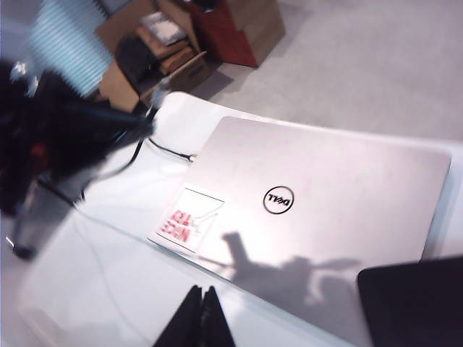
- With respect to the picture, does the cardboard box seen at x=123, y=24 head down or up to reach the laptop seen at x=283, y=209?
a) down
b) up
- a
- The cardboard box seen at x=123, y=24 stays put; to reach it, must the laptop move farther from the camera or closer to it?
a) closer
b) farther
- b
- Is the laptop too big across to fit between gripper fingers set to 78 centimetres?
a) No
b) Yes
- a
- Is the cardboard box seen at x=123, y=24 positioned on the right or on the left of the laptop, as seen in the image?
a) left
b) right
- a
